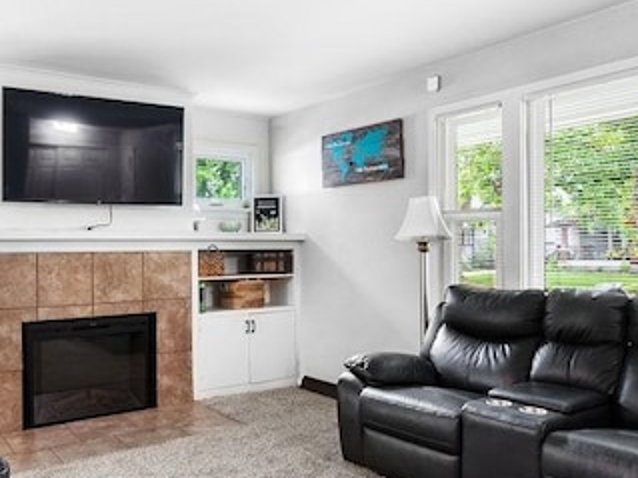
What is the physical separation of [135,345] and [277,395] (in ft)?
4.16

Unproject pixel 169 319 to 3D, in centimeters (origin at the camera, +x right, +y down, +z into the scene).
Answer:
(-120, 63, 498)

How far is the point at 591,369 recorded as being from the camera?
328 centimetres

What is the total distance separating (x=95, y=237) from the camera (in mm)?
4488

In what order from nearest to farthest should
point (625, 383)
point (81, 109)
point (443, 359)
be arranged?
point (625, 383) < point (443, 359) < point (81, 109)

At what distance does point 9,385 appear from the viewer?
4.17 metres

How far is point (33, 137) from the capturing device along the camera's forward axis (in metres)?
4.36

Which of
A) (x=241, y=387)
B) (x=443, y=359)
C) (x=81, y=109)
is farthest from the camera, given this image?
(x=241, y=387)

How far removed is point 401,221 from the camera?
4940 millimetres

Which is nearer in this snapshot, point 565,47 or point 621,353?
point 621,353

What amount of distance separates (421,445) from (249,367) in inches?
97.5

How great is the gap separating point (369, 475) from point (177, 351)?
2.08 meters

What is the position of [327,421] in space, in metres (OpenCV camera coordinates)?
(0.04, 1.28, 4.59)

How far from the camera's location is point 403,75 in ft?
16.1

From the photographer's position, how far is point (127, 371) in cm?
483

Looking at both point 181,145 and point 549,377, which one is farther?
point 181,145

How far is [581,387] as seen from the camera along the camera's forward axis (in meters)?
3.26

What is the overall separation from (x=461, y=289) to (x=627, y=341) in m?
0.97

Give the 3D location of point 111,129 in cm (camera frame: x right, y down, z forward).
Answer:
(-159, -84, 473)

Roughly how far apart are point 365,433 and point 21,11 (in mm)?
2965

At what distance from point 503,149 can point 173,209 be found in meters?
2.56

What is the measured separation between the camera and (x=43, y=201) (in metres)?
4.42

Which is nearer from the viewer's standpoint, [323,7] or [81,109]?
[323,7]
